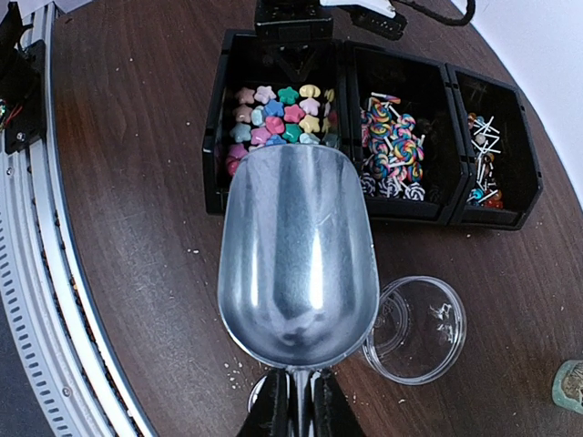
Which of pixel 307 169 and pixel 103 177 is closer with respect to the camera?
pixel 307 169

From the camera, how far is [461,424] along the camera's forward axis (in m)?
0.278

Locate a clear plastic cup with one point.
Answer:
[421, 330]

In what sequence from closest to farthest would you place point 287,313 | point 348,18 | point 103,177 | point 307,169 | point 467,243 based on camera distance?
point 287,313 < point 307,169 < point 103,177 < point 467,243 < point 348,18

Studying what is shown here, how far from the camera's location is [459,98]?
0.284 metres

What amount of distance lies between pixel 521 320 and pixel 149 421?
461 millimetres

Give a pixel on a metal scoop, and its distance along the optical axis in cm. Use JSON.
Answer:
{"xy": [298, 255], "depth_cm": 9.6}

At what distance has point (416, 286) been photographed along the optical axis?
0.312 meters

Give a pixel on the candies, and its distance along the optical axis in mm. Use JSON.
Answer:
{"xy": [273, 114], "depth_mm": 320}

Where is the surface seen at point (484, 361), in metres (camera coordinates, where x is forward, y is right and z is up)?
(0.300, 0.230, -0.178)

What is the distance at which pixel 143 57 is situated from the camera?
335 millimetres

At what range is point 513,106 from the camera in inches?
12.26

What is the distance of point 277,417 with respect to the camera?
6.3 centimetres

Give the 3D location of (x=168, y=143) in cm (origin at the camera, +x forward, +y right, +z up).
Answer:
(31.3, -14.0, 8.0)

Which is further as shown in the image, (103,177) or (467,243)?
(467,243)

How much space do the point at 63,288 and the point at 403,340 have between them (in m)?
0.368

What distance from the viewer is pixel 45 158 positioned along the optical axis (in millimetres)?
288

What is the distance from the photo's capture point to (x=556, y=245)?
1.161 feet

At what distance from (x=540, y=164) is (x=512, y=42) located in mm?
235

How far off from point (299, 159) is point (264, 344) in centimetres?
6.4
